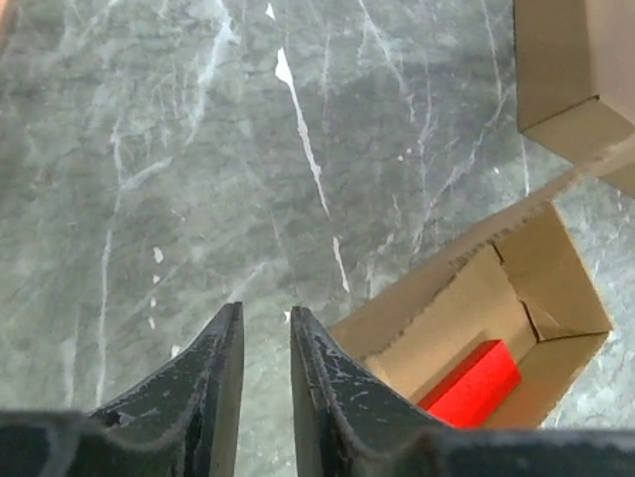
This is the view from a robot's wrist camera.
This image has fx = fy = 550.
Need depth of the point at (370, 3) from the camera. (in m) No need to be exact. Number only.
0.38
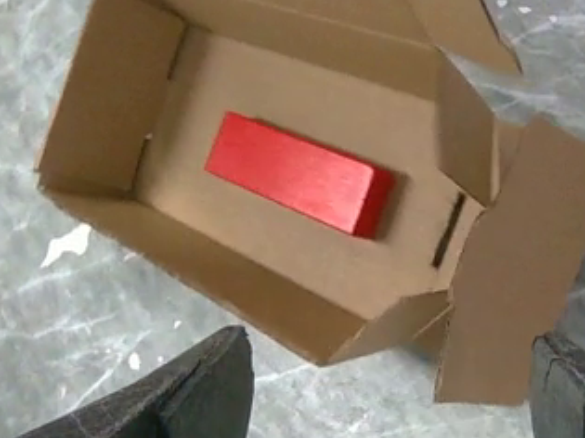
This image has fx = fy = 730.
Need depth of the point at (110, 169) from the camera. (in m) No need to be exact. Number only.
0.37
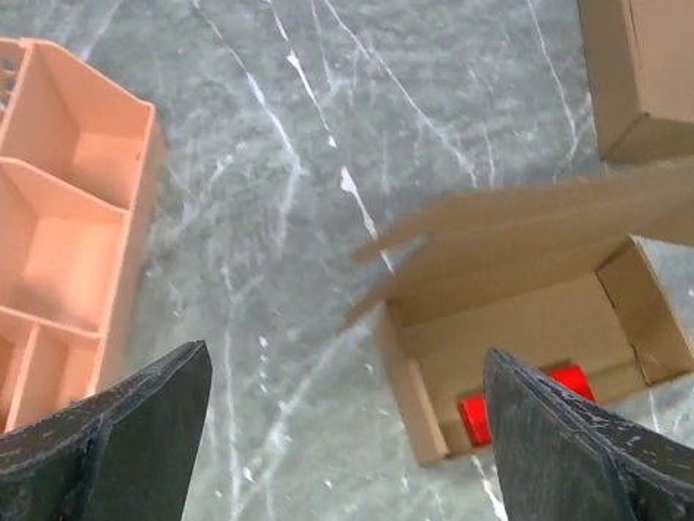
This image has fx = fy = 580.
Need depth of the point at (145, 52) from the camera. (in m) No need to be exact. Number only.
0.46
